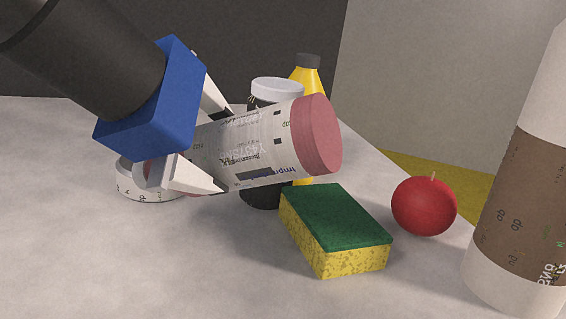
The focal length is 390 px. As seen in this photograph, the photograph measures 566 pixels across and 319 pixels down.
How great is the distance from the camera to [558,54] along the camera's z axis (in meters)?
0.28

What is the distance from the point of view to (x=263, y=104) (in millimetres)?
392

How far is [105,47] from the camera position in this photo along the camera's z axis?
0.616ft

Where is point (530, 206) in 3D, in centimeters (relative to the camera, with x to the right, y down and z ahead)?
(19.7, 3.7, 30.7)

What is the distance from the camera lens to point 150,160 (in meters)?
0.33

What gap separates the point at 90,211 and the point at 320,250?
241mm

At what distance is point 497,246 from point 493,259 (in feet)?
0.04

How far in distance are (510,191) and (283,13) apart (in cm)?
56.9

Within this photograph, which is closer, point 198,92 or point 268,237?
point 198,92

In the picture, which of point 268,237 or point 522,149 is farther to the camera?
point 268,237

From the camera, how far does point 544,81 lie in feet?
0.97

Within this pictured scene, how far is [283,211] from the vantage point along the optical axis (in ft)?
1.37

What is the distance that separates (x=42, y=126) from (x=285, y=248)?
43.1 centimetres

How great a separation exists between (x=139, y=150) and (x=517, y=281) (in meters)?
0.32

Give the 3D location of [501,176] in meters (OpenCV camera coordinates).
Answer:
(0.190, 0.015, 0.335)

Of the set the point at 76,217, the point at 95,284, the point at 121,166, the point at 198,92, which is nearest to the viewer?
the point at 198,92

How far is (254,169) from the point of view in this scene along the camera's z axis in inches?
10.43

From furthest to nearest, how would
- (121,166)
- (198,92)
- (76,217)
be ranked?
(121,166) > (76,217) > (198,92)

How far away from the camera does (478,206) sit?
8.544 feet

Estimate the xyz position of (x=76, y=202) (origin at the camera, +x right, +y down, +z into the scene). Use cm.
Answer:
(-22.0, 4.5, 41.0)

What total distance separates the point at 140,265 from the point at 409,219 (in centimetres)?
27.1

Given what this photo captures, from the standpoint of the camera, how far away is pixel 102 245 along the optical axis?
35.3cm

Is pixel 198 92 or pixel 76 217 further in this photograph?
pixel 76 217
